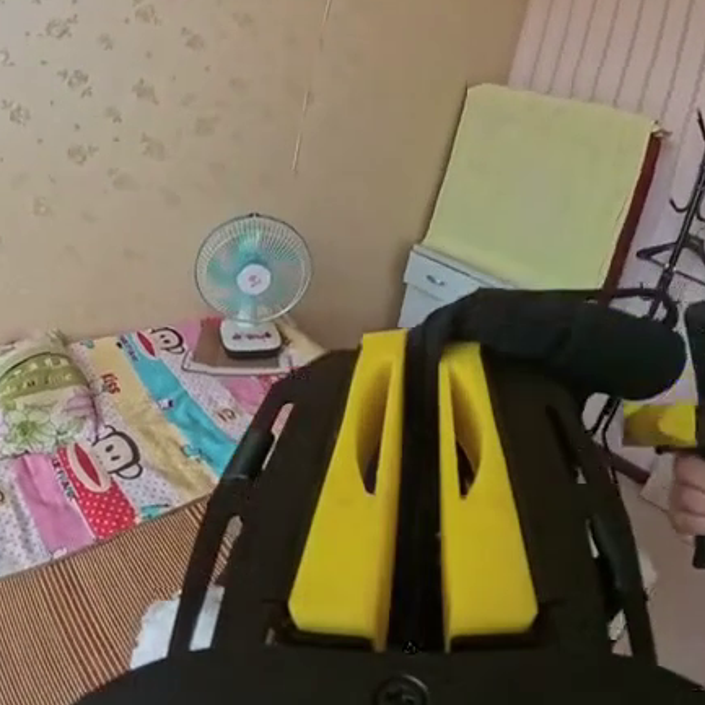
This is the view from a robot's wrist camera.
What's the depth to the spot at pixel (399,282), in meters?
Around 2.240 m.
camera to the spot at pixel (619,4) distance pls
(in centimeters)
Around 152.2 cm.
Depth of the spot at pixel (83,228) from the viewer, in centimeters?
Around 119.6 cm.
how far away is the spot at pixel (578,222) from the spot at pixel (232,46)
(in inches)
Around 57.2 in.
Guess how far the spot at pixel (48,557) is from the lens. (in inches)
Around 28.6 in.
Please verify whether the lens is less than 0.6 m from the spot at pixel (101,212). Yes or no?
No.
